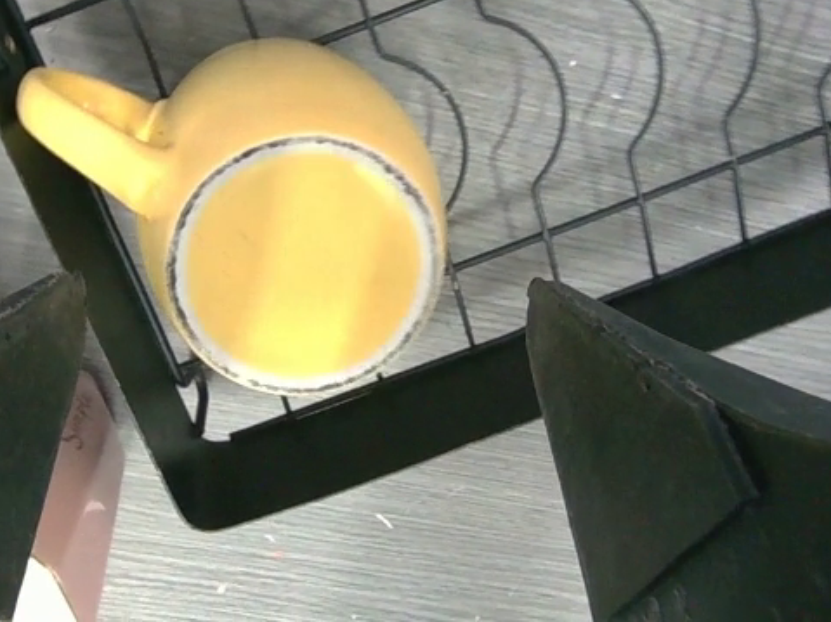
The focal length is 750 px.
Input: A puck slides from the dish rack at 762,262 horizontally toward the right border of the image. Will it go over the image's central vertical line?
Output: no
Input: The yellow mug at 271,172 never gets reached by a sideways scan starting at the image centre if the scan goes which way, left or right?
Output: right
